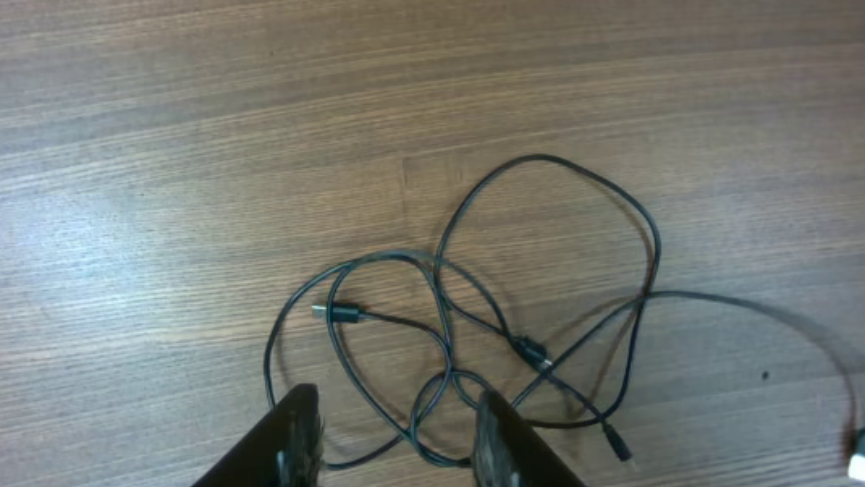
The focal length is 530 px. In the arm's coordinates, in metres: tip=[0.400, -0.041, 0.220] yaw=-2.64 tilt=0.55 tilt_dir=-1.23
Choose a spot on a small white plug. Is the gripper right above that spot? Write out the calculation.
Small white plug: at (860, 465)
Where the gripper would land: (365, 313)
Offset right in the image ≈ 0.344 m
Offset up in the image ≈ -0.105 m
Image right, in the arm's axes = (cos(yaw), sin(yaw)) = (cos(-2.64), sin(-2.64)) = (-0.877, -0.481)
Image up, in the arm's axes = (-sin(yaw), cos(yaw)) = (0.481, -0.877)
Move = offset right × image right + offset up × image up = 0.344 × (-0.877, -0.481) + (-0.105) × (0.481, -0.877) = (-0.352, -0.073) m
Goal = tip + move = (0.400, -0.041) + (-0.352, -0.073) = (0.048, -0.114) m
Distance to move = √((-0.352)² + (-0.073)²) = 0.359 m
Lined up (within 0.02 m)? 0.359 ≥ 0.02, so no
